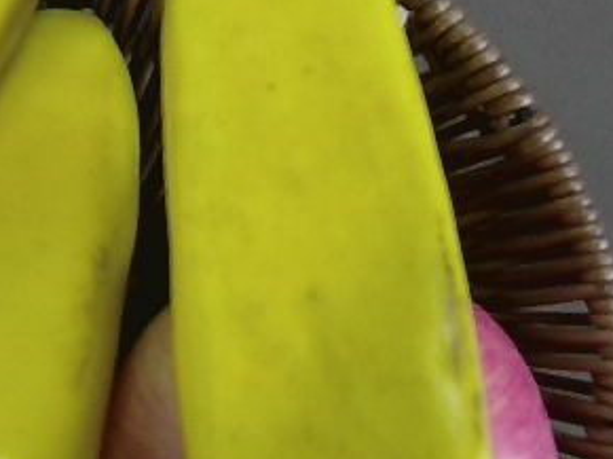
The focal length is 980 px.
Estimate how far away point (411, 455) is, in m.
0.11
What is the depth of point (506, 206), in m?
0.19
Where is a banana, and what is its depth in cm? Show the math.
Position in the image: (324, 350)
Edge pixels: (173, 296), (462, 261)
Size in pixels = sqrt((462 - 173)**2 + (296 - 261)**2) = 291 px
Physical size ~ 3.6 cm
Distance = focal length * physical size / size in pixels = 980 * 3.6 / 291 = 12.1 cm
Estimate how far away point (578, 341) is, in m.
0.19
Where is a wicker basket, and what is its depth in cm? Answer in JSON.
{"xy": [535, 250], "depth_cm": 19.1}
